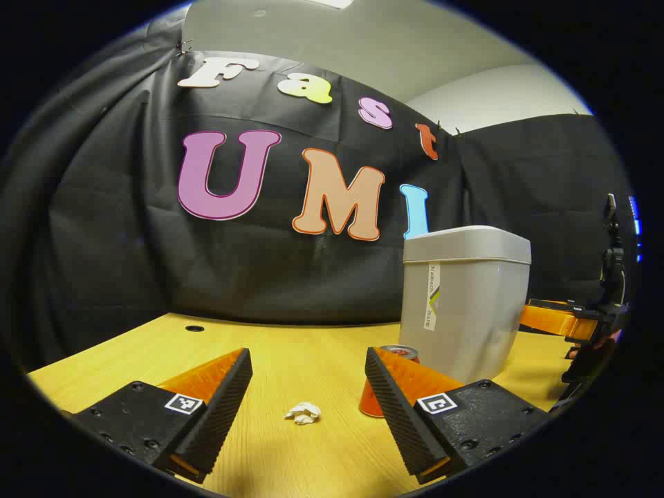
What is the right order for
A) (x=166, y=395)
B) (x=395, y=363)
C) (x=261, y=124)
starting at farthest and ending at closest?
1. (x=261, y=124)
2. (x=395, y=363)
3. (x=166, y=395)

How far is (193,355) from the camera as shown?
309 mm

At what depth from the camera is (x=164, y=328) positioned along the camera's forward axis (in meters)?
0.411

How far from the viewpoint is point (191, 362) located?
0.922ft

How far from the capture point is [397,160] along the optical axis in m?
0.836

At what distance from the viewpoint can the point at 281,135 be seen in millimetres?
627

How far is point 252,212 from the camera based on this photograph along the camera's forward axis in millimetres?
577

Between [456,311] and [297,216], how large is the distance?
50.5 centimetres

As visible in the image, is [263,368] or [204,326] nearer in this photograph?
[263,368]

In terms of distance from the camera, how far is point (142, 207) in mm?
452

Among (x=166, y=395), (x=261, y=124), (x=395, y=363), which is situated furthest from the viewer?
(x=261, y=124)

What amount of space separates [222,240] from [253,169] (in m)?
0.252

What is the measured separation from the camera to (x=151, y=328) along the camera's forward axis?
382 millimetres

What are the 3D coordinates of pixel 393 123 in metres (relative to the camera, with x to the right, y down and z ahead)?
(0.316, -0.686, 0.877)

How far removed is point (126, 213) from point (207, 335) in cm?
47.3

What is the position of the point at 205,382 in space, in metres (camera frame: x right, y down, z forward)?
(-0.063, 0.078, 0.079)

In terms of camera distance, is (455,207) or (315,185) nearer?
(315,185)

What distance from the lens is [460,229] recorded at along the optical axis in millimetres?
245

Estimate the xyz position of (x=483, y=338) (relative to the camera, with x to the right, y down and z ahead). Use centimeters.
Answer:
(19.2, 12.1, 20.4)

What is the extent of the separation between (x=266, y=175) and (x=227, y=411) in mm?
643

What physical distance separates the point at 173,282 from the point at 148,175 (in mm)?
384

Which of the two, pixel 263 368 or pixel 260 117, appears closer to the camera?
pixel 263 368

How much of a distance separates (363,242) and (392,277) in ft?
0.566
